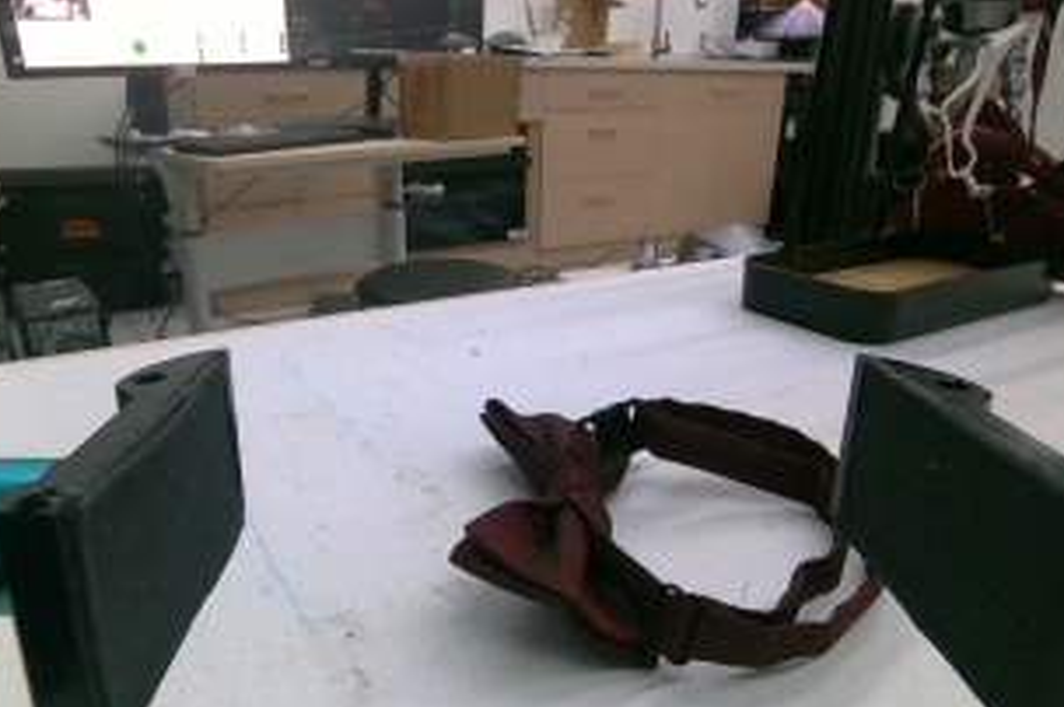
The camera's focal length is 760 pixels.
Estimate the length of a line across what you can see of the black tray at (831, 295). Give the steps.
True size ≈ 18.5 cm
Opposite edges: (743, 307), (1042, 270)
Size in pixels = sqrt((1042 - 743)^2 + (307 - 270)^2) = 301 px
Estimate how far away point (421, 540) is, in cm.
23.9
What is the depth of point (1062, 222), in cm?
46.8
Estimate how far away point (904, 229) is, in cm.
56.1
